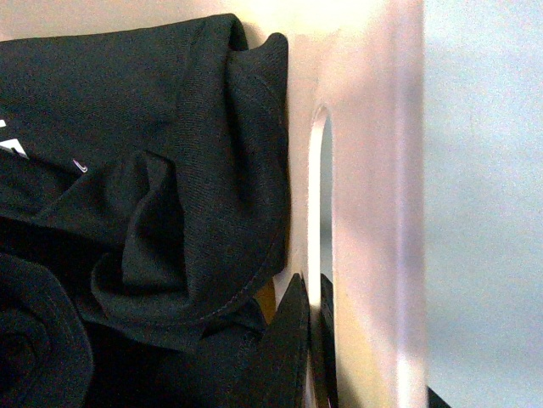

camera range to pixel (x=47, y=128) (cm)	18.5
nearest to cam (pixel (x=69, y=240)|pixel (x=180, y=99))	pixel (x=180, y=99)
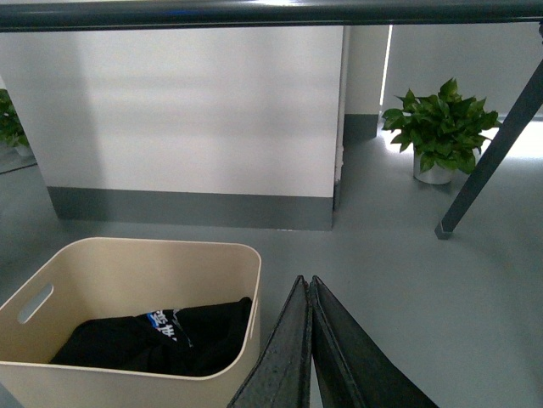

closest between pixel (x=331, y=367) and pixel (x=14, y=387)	pixel (x=331, y=367)
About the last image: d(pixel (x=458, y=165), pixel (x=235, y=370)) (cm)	108.3
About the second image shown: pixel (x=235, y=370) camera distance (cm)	39.3
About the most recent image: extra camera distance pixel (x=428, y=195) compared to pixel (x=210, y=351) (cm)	70.7
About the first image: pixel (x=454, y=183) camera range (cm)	30.1
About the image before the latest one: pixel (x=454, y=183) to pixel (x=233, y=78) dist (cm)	25.7
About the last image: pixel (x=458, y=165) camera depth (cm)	115.9
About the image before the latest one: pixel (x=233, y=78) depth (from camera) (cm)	11.6
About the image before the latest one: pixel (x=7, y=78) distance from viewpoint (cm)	16.4
